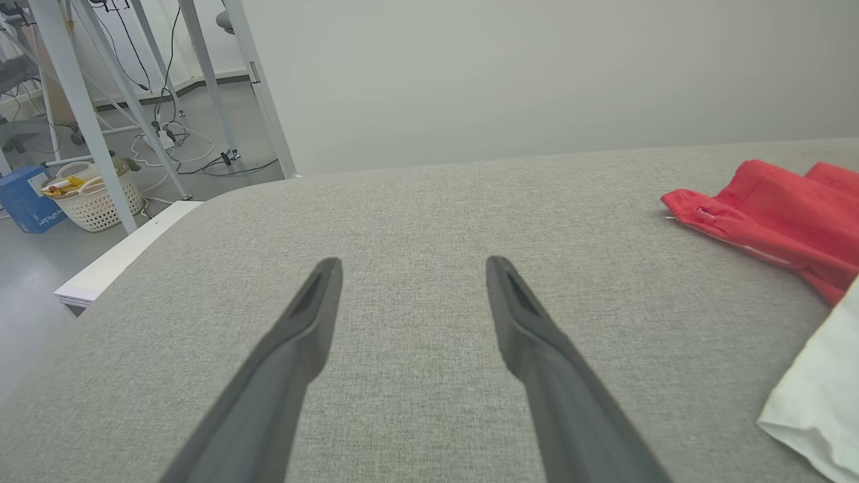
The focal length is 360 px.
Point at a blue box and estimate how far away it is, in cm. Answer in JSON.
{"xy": [26, 199], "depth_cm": 117.9}
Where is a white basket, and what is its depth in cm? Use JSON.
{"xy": [96, 200], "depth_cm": 112.0}
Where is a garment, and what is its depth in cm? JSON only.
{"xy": [778, 211], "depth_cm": 23.4}
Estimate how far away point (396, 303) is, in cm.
24.3
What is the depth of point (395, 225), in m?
0.32
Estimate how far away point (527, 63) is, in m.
0.56
